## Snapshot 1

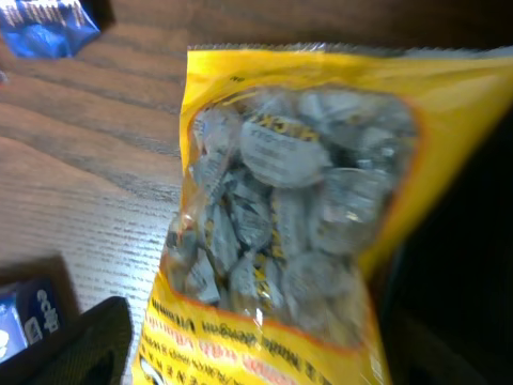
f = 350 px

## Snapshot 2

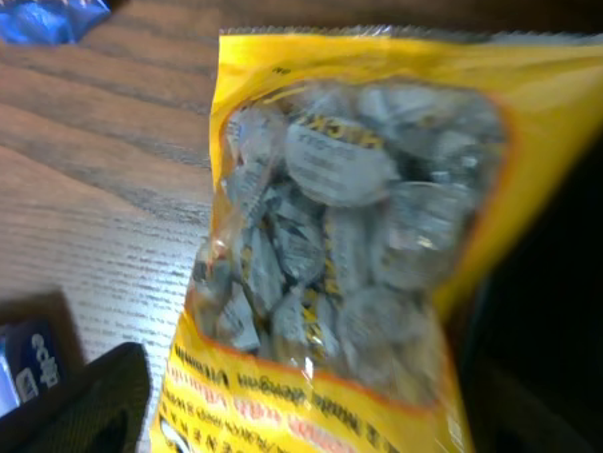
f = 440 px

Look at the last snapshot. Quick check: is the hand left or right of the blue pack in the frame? Right
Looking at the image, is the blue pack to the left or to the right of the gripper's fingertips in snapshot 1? Left
